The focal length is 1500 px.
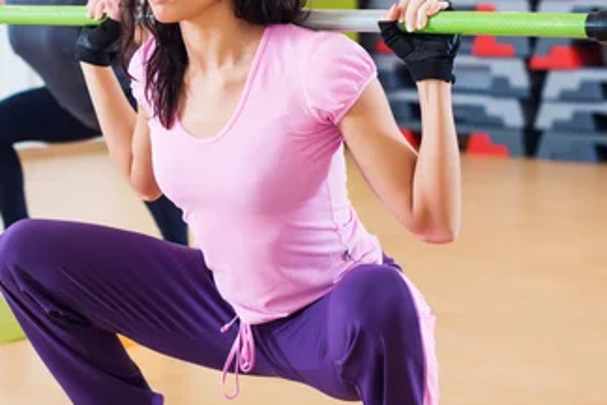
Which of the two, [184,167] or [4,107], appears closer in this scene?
[184,167]

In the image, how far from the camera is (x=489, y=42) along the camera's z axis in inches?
269

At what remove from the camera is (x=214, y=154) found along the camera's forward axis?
6.90ft

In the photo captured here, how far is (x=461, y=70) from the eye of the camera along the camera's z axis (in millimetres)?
7073

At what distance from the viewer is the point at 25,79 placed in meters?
6.53

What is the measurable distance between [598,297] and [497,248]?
2.19 ft

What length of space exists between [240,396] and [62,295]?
2.66ft

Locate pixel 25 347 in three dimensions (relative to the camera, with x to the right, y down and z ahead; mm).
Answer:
(-625, 327, 3356)

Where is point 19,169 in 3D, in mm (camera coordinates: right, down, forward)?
(-749, -86, 3929)

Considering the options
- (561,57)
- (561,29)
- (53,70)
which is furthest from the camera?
(561,57)

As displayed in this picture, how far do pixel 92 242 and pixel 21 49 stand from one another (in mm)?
1620

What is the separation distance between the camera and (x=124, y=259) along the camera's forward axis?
7.39ft

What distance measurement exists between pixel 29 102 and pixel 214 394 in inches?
48.1

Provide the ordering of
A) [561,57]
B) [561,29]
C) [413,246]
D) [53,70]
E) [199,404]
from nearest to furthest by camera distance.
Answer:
[561,29]
[199,404]
[53,70]
[413,246]
[561,57]

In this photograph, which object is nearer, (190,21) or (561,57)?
(190,21)

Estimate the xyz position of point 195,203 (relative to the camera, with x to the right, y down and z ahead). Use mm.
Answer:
(-154, 1, 2150)

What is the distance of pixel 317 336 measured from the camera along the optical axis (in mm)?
2101

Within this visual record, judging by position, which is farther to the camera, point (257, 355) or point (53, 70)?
point (53, 70)

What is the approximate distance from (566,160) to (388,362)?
193 inches

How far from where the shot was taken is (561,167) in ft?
21.4

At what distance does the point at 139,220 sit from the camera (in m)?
5.04

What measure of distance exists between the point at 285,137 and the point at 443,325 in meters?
1.63

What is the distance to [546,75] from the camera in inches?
273
